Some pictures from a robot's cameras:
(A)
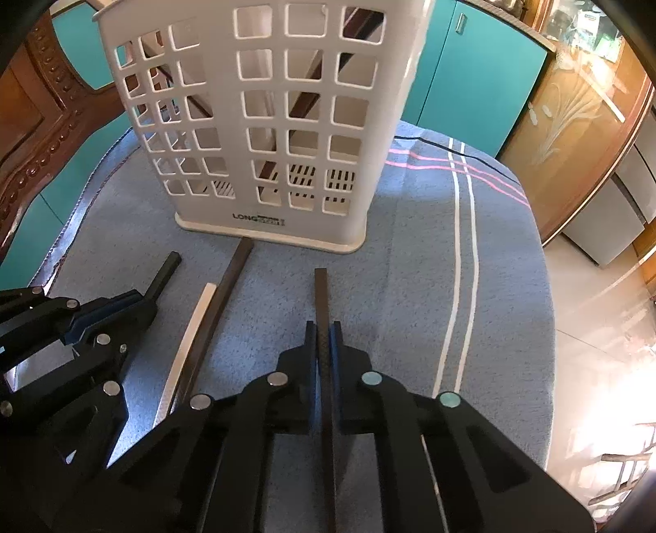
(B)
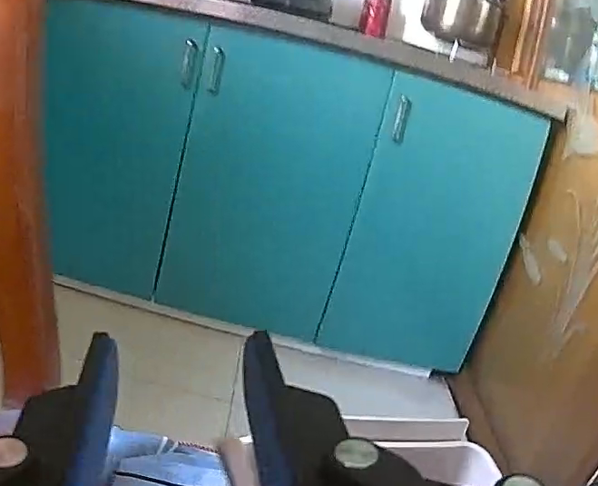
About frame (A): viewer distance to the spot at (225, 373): 11 cm.
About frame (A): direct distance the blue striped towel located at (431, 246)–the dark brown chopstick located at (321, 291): 8 cm.
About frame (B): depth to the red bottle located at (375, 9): 154 cm.
